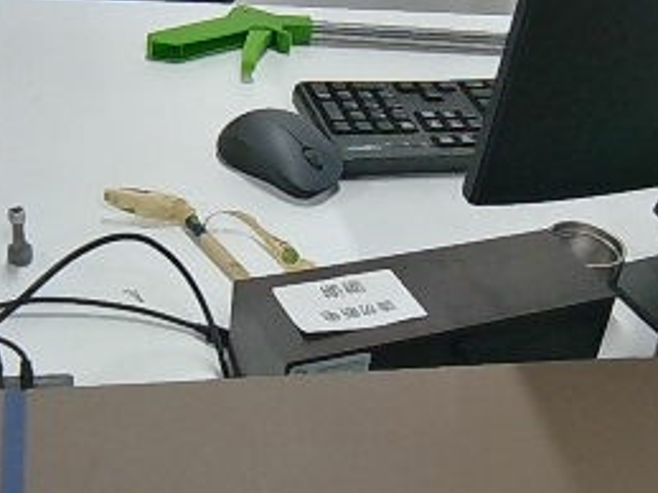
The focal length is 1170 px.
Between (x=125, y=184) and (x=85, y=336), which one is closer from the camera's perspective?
(x=85, y=336)

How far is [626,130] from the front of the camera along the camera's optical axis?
670mm

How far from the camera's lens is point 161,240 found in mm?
830

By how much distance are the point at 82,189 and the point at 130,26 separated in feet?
0.948

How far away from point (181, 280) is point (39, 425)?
27.8 cm

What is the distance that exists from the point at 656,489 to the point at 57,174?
52.6 centimetres

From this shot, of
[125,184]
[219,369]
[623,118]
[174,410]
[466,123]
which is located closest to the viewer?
[174,410]

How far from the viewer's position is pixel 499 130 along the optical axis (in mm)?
634

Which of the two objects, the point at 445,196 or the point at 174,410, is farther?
the point at 445,196

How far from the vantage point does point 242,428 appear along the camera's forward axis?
21.10 inches

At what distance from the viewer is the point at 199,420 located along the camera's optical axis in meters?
0.538

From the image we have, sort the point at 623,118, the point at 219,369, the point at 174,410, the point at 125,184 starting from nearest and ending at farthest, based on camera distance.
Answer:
the point at 174,410, the point at 623,118, the point at 219,369, the point at 125,184

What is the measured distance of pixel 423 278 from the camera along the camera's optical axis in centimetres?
71.6

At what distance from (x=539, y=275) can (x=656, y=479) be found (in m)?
0.216

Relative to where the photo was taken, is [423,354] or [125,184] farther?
[125,184]

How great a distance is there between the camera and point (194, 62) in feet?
3.495

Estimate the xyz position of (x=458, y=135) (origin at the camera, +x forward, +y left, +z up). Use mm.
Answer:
(979, -108, 92)

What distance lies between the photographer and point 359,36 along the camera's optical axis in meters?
1.150

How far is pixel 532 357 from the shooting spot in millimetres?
721

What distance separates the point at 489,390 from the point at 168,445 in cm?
16.1

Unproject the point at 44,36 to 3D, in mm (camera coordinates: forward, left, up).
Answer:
(1071, 252, 186)

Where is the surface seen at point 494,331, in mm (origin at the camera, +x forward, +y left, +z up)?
(692, -98, -51)

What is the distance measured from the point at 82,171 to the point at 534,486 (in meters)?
0.489
